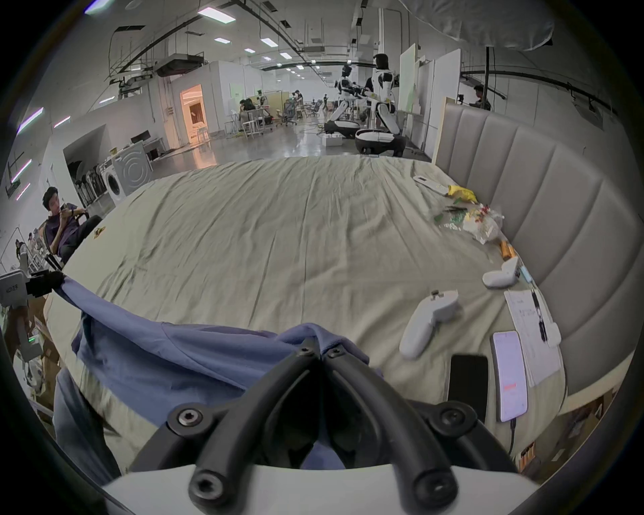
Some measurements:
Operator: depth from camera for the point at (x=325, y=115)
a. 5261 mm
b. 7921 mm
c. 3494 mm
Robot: a
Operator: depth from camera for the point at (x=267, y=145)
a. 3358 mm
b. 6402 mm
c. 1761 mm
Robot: a
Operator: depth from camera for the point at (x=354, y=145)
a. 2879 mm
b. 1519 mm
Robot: a
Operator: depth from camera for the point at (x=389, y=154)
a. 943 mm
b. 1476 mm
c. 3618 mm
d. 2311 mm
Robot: d
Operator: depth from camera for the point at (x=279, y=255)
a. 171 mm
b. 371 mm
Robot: b
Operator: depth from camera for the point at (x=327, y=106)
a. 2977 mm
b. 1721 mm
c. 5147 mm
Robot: c
